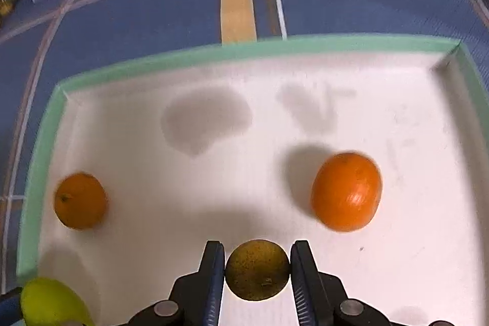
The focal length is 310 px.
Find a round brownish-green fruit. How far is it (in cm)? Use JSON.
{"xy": [256, 273], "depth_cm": 10.4}
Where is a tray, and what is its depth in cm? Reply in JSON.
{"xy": [203, 143], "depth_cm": 18.7}
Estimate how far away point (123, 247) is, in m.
0.171
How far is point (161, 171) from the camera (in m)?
0.185
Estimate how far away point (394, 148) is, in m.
0.169
